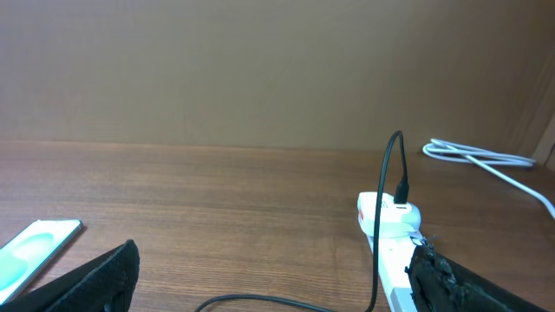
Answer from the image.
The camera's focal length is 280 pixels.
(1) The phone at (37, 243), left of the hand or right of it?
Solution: Going by the photo, left.
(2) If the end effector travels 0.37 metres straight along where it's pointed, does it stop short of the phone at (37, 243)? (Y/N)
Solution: N
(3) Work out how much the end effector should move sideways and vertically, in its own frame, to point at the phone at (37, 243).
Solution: Move the gripper 0.293 metres left and 0.170 metres down.
